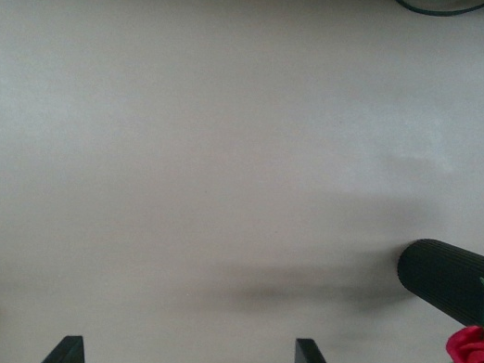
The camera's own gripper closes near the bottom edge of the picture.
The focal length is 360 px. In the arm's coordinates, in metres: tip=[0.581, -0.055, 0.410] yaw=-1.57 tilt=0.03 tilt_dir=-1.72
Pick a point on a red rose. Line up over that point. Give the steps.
Red rose: pixel (480, 353)
Where the gripper would land: (199, 220)
Offset right in the image: about 0.198 m
Offset up in the image: about -0.050 m
Image right, in the arm's axes = (cos(yaw), sin(yaw)) = (cos(-1.57), sin(-1.57)) = (0.001, -1.000)
Image up, in the arm's axes = (-sin(yaw), cos(yaw)) = (1.000, 0.001)
Move = offset right * image right + offset up * image up = 0.198 * (0.001, -1.000) + (-0.050) * (1.000, 0.001) = (-0.050, -0.198) m
New position = tip + move = (0.581, -0.055) + (-0.050, -0.198) = (0.531, -0.253) m
Distance to move = sqrt((-0.050)^2 + (-0.198)^2) = 0.204 m
Lined up to begin with (within 0.02 m)? 0.204 >= 0.02, so no
